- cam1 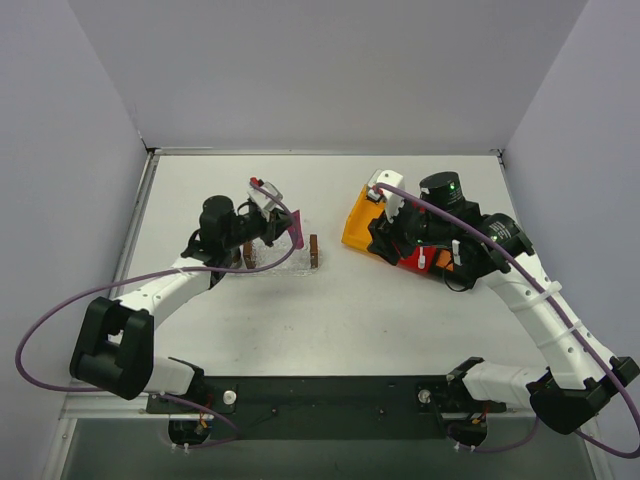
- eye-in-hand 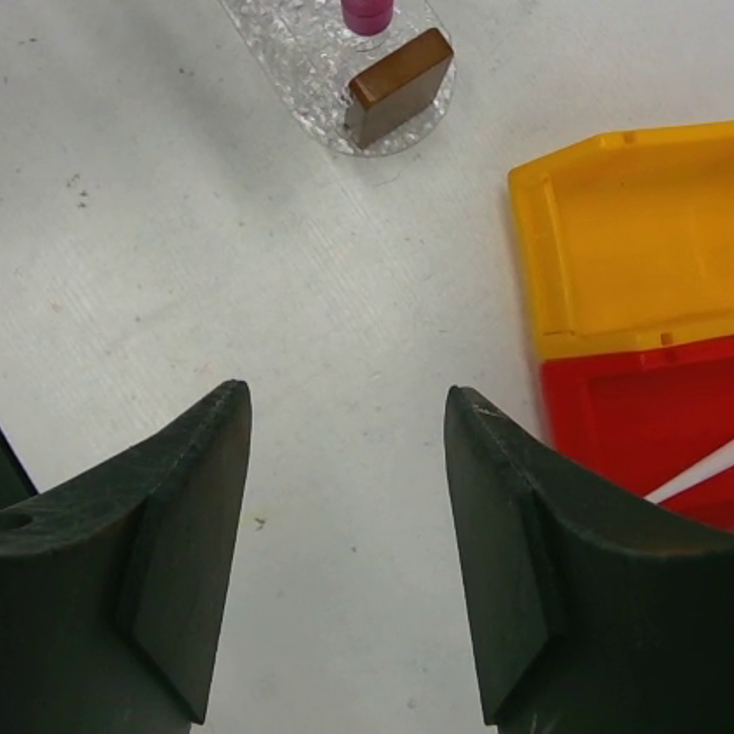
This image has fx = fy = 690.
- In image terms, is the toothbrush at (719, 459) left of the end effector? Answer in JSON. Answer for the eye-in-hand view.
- {"answer": false}
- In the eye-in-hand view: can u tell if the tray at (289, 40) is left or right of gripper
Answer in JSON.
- {"answer": "left"}
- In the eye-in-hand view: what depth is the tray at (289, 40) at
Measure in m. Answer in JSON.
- {"answer_m": 0.448}
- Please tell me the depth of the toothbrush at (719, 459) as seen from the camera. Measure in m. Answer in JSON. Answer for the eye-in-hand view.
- {"answer_m": 0.416}
